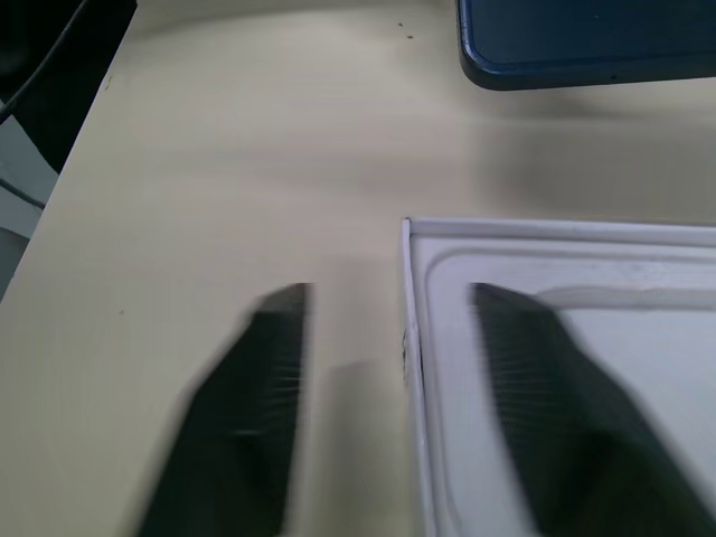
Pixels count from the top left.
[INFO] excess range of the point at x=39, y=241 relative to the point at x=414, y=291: 3 cm
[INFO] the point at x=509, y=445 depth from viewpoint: 8 cm
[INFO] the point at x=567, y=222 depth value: 13 cm
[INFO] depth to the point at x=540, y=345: 7 cm
